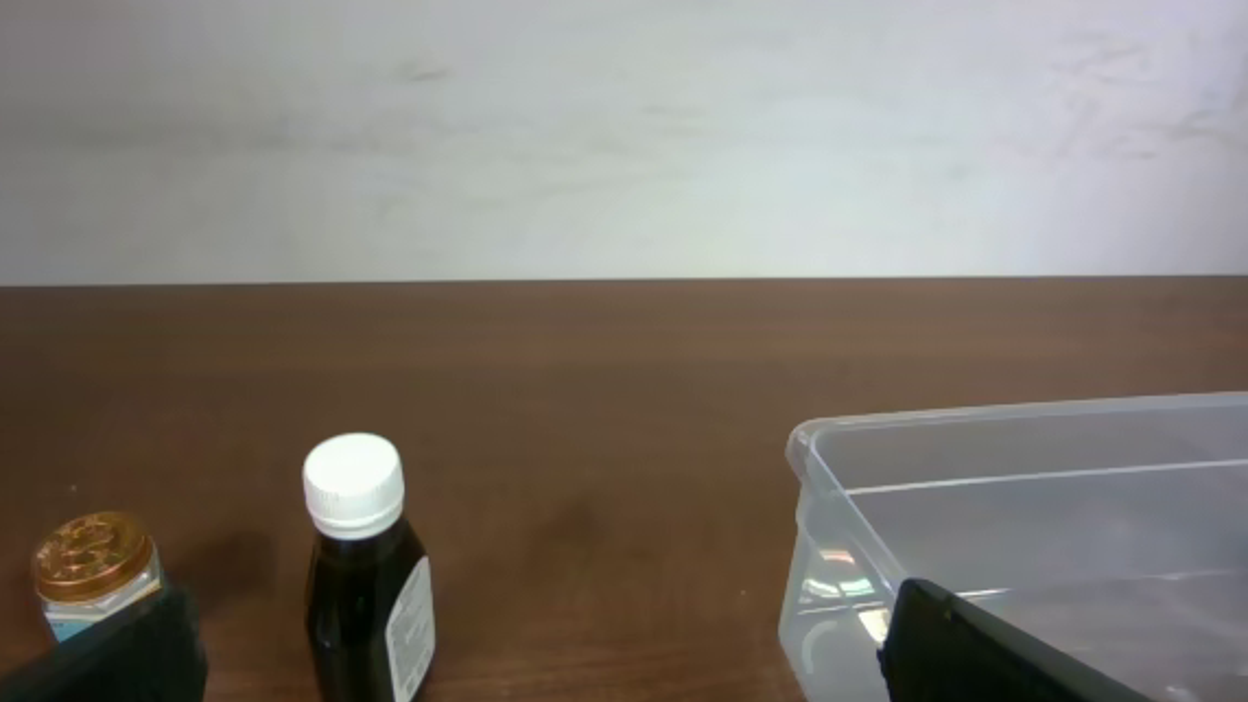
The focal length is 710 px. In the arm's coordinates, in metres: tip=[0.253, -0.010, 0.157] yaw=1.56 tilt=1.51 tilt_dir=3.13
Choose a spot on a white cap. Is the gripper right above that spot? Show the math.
White cap: pixel (355, 486)
Where the gripper would land: below the picture
Gap right in the picture ≈ -0.056 m
Gap up in the picture ≈ 0.099 m
Picture right, in the arm's axes = (cos(yaw), sin(yaw)) = (cos(1.56), sin(1.56)) = (0.011, 1.000)
Picture up, in the arm's axes = (-sin(yaw), cos(yaw)) = (-1.000, 0.011)
Move = gap right · picture right + gap up · picture up = -0.056 · (0.011, 1.000) + 0.099 · (-1.000, 0.011) = (-0.100, -0.055) m
New position = tip + move = (0.253, -0.010) + (-0.100, -0.055) = (0.153, -0.065) m
Distance to move = √((-0.100)² + (-0.055)²) = 0.114 m
Lined up (within 0.02 m)? 0.114 ≥ 0.02, so no
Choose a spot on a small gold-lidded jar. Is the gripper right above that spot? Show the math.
Small gold-lidded jar: pixel (90, 571)
Where the gripper would land: below the picture
Gap right in the picture ≈ -0.163 m
Gap up in the picture ≈ 0.118 m
Picture right, in the arm's axes = (cos(yaw), sin(yaw)) = (cos(1.56), sin(1.56)) = (0.011, 1.000)
Picture up, in the arm's axes = (-sin(yaw), cos(yaw)) = (-1.000, 0.011)
Move = gap right · picture right + gap up · picture up = -0.163 · (0.011, 1.000) + 0.118 · (-1.000, 0.011) = (-0.120, -0.162) m
New position = tip + move = (0.253, -0.010) + (-0.120, -0.162) = (0.133, -0.172) m
Distance to move = √((-0.120)² + (-0.162)²) = 0.202 m
Lined up (within 0.02 m)? 0.202 ≥ 0.02, so no
